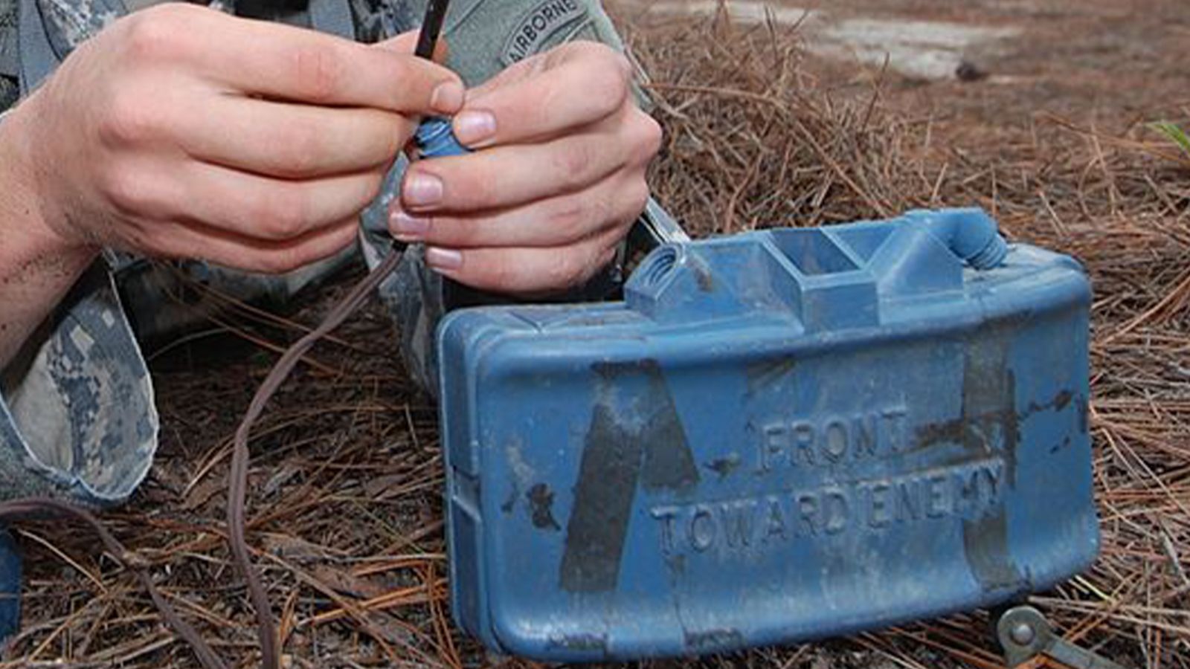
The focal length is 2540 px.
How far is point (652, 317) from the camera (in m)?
0.81
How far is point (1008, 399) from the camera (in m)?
0.85
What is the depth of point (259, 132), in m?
0.79
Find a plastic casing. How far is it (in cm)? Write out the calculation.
Position in the image: (771, 443)
Endpoints: (448, 505), (1086, 386)
Size in pixels = √((1086 − 448)² + (505 − 386)²) = 649 px
Real size ≈ 21.0 cm
Distance = focal length × real size / size in pixels = 2540 × 21.0 / 649 = 82.2 cm
